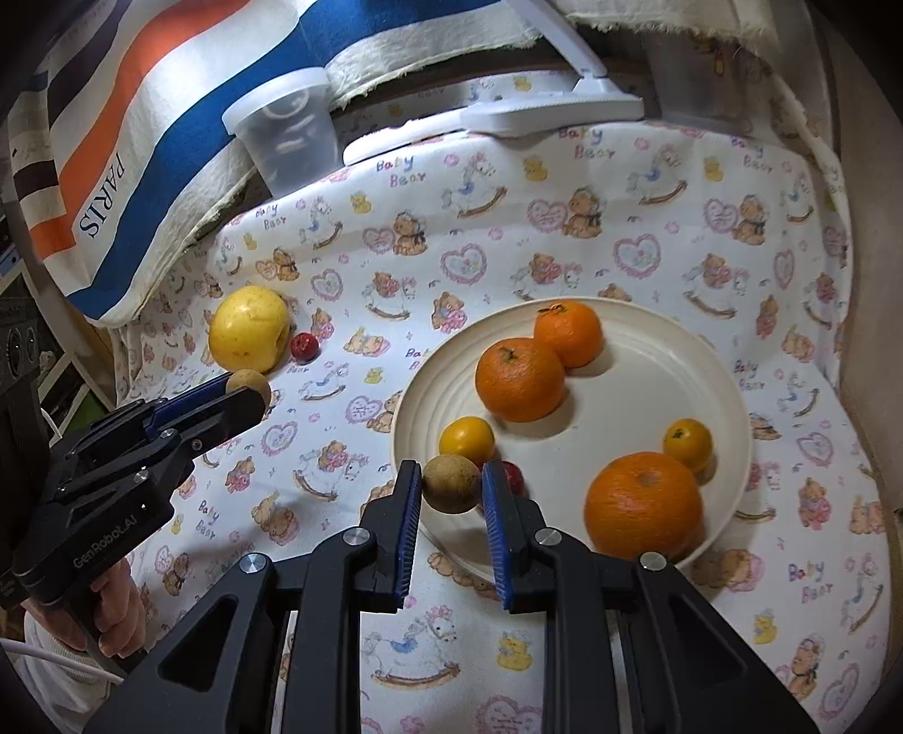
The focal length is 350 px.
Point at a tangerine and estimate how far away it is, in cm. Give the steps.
Pixel: (518, 378)
Edges: (475, 381), (564, 378)
Apparent size = sqrt((564 - 475)^2 + (381 - 378)^2) = 89 px
Actual size: about 4.8 cm
Depth = focal length * actual size / apparent size = 350 * 4.8 / 89 = 18.9 cm
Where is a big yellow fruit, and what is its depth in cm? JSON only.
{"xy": [252, 324], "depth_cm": 26.8}
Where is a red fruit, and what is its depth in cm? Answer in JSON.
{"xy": [305, 348], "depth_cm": 29.8}
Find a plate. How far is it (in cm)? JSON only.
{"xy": [653, 375], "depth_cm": 18.7}
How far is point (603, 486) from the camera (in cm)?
12.1
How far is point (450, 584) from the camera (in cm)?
14.2
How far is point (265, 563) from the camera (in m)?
0.065
